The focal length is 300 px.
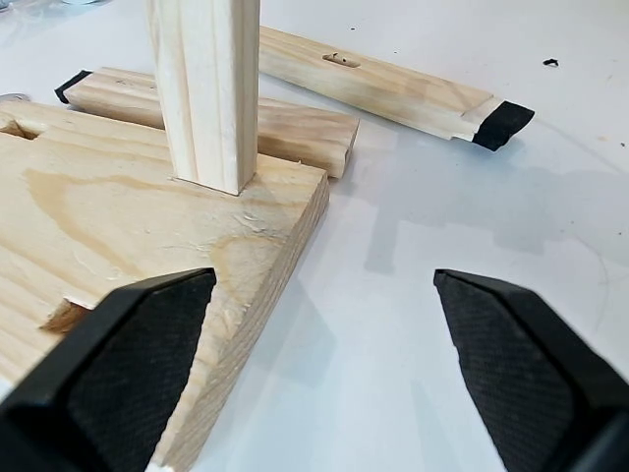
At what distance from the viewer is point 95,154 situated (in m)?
0.160

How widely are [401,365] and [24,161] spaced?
0.719 ft

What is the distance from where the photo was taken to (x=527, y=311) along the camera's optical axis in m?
0.060

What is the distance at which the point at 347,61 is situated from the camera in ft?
0.730

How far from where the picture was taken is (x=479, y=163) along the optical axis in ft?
0.604

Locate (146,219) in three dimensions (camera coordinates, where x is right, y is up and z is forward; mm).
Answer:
(-78, 17, 134)

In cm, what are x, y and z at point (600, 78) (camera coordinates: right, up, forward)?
(22.1, 14.2, 23.1)

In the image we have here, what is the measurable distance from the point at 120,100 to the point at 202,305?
0.195 metres

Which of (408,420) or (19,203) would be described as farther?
(19,203)

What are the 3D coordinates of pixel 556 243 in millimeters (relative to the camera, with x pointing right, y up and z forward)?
(118, 7, 149)

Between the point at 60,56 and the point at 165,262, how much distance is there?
1.082ft

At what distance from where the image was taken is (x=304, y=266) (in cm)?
14.8

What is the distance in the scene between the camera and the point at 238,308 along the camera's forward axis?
0.361 feet

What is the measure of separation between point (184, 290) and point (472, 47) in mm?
319

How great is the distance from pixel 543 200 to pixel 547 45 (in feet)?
0.655

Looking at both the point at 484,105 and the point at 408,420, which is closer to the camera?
the point at 408,420

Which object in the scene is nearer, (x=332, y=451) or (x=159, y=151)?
(x=332, y=451)

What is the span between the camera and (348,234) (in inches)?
6.26

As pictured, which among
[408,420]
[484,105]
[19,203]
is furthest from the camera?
[484,105]

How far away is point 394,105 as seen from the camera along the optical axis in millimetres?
199

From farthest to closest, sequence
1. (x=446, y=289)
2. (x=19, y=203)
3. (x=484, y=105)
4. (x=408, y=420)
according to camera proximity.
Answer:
(x=484, y=105)
(x=19, y=203)
(x=408, y=420)
(x=446, y=289)

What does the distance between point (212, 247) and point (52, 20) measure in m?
0.476

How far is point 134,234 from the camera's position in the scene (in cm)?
13.0
